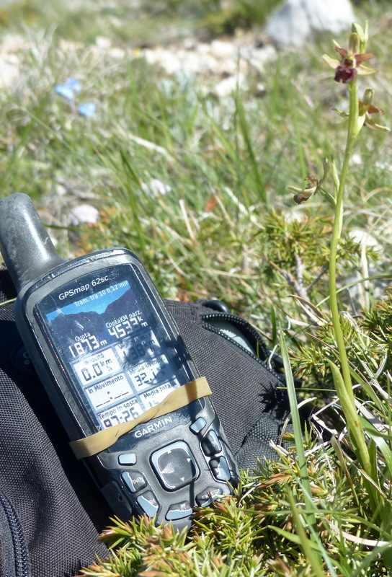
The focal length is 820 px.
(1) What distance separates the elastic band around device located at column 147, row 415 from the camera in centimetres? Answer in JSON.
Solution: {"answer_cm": 36.1}
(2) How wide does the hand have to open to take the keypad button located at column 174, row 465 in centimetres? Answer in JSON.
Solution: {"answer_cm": 1.9}
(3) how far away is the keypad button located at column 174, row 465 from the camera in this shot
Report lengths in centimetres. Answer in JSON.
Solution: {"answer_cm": 35.7}
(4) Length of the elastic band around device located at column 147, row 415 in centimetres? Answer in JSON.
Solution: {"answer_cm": 6.6}
